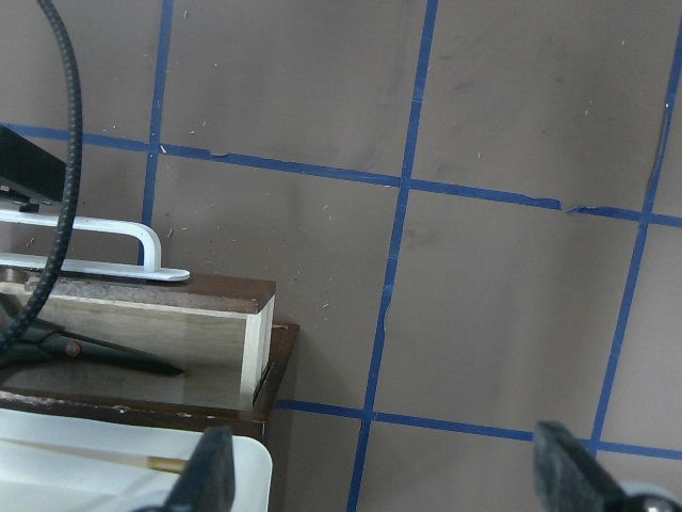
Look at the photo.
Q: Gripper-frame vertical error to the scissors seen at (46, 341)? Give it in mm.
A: Move the gripper 24 mm down.
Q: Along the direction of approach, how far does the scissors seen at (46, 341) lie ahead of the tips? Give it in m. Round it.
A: About 0.20 m, forward only.
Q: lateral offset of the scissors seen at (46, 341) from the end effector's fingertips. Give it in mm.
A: About 231 mm to the left, I think.
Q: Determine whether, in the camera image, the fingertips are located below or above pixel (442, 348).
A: In the camera image, the fingertips are below pixel (442, 348).
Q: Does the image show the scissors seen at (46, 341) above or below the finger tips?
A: In the image, the scissors seen at (46, 341) is above the finger tips.
